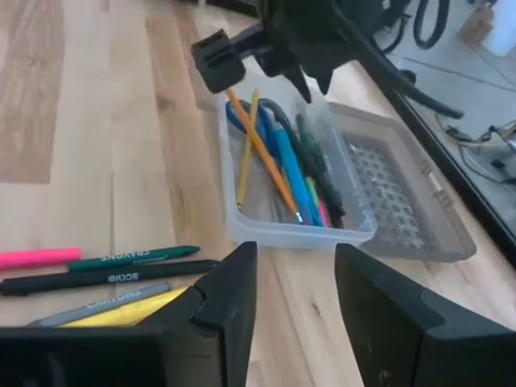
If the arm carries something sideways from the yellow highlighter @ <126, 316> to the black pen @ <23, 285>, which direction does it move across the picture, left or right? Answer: left
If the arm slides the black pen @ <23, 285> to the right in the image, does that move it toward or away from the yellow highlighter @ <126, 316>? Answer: toward
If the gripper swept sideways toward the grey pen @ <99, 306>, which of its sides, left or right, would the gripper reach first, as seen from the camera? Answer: right
